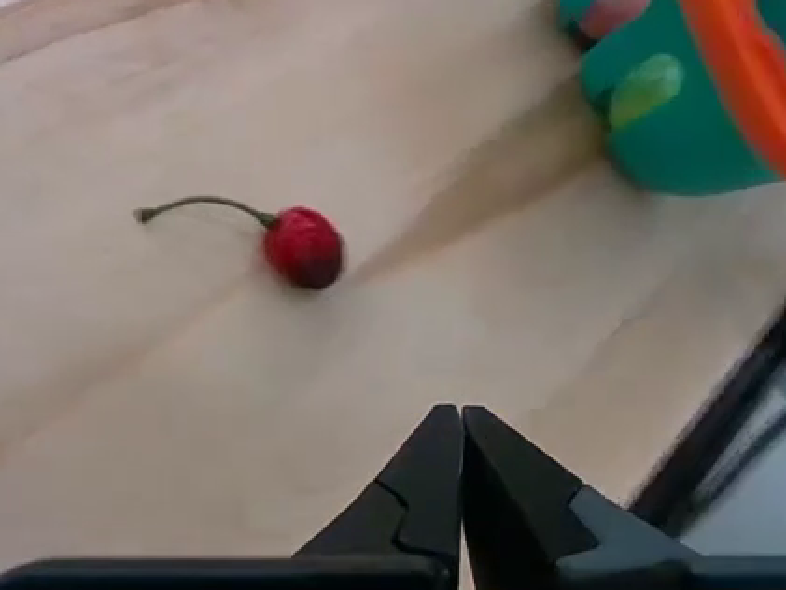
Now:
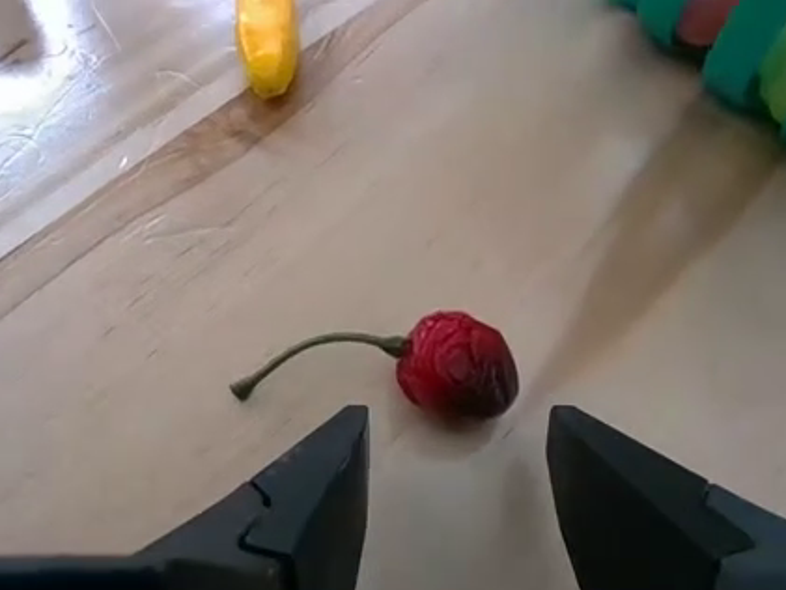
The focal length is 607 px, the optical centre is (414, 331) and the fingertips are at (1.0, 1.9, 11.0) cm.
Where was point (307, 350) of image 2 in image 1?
[202, 203]
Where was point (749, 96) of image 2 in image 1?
[602, 97]
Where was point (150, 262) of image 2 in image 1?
[83, 80]
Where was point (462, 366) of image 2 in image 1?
[307, 253]
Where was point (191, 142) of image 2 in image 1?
out of view
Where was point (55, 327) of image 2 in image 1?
out of view
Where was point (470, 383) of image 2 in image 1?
[308, 266]
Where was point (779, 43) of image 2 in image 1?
[631, 74]
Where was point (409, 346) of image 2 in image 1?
[277, 224]
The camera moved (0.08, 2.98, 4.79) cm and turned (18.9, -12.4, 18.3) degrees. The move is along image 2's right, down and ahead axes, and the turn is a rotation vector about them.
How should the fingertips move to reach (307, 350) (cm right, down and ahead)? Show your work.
In image 1: (202, 203)
Lens distortion: small
Corrected for the turn = (202, 203) rotated by (-18.9, 12.4, -18.3) degrees = (344, 453)
Disparity in y = 453 - 350 = 103 px
Pixels from centre = 453 - 331 = 122 px
Depth = (focal length * move down - pixels from centre * move ahead) / disparity = (607 * 2.98 - 122 * 4.79) / 103 = (1808.86 - 584.38) / 103 = 1224.48 / 103 = 11.9 cm
Right of the camera = (x - centre x) * depth / focal length = (307 - 414) * 11.9 / 607 = -2.1 cm
Down from the camera = (y - centre y) * depth / focal length = (350 - 331) * 11.9 / 607 = 0.4 cm
From the fingertips = (right, down, depth) - fingertips = (-2.1, 0.4, 11.9) - (1.0, 1.9, 11.0) = (-3.1, -1.5, 0.9) cm
Between the fingers? maybe
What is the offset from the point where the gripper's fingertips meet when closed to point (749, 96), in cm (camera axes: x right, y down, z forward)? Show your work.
In image 1: (602, 97)
Lens distortion: small
Corrected for the turn = (602, 97) rotated by (-18.9, 12.4, -18.3) degrees = (679, 229)
Disparity in y = 229 - 96 = 133 px
Pixels from centre = 229 - 331 = -102 px
Depth = (focal length * move down - pixels from centre * move ahead) / disparity = (607 * 2.98 - (-102) * 4.79) / 133 = (1808.86 - (-488.58)) / 133 = 2297.44 / 133 = 17.3 cm
Right of the camera ~ 9.7 cm
Down from the camera ~ -6.8 cm
From the fingertips = (right, down, depth) - fingertips = (9.7, -6.8, 17.3) - (1.0, 1.9, 11.0) = (8.7, -8.7, 6.3) cm
Between the fingers? no
